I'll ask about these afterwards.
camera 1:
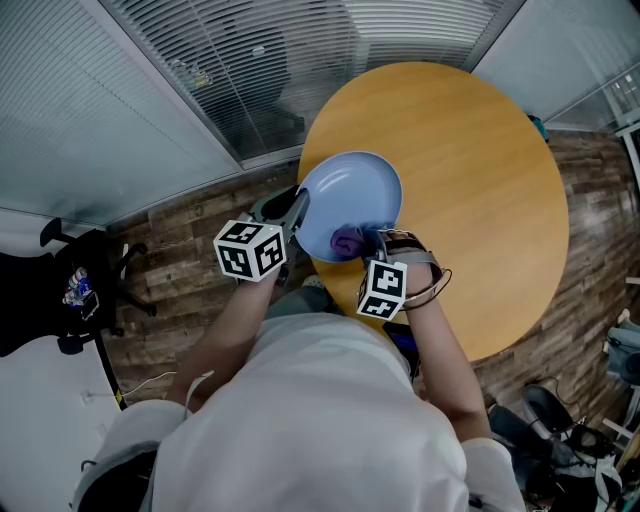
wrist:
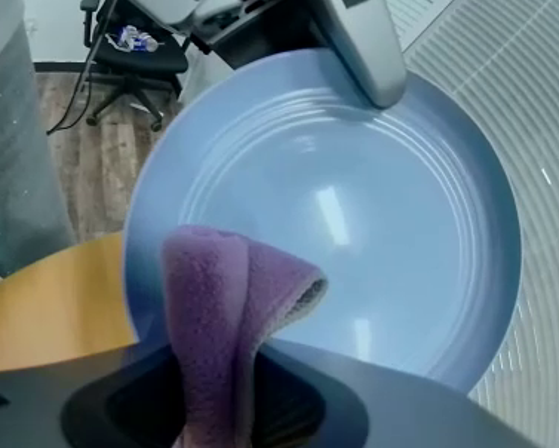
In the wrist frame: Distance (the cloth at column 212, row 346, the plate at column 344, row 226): 0.108 m
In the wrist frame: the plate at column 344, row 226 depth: 0.147 m
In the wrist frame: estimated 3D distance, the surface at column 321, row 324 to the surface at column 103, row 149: 1.302 m
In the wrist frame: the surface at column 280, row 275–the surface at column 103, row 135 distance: 1.370 m
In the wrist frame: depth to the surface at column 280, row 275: 0.092 m
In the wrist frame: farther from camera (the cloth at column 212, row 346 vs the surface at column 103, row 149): the surface at column 103, row 149
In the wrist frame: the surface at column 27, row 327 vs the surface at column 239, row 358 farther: the surface at column 27, row 327
